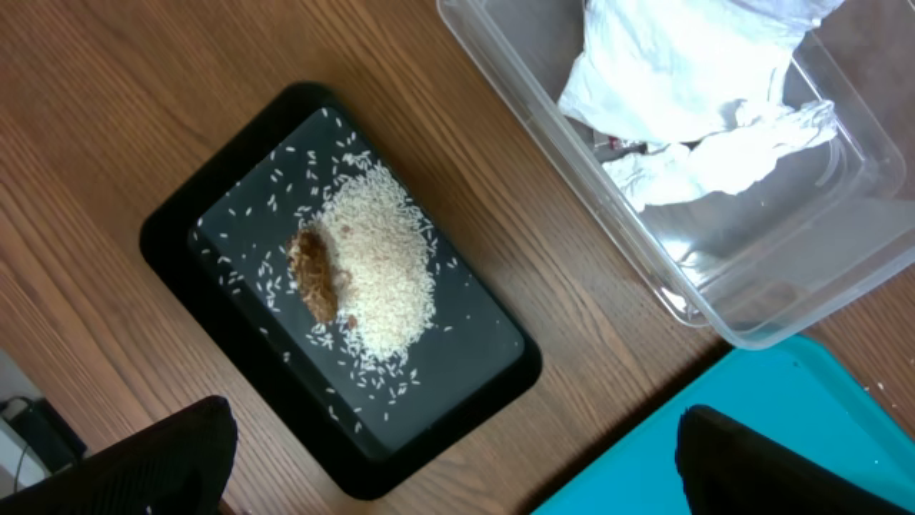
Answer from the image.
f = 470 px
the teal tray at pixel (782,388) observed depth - 35 cm
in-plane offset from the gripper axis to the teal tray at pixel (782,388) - 25 cm right; 17 cm down
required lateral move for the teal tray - right
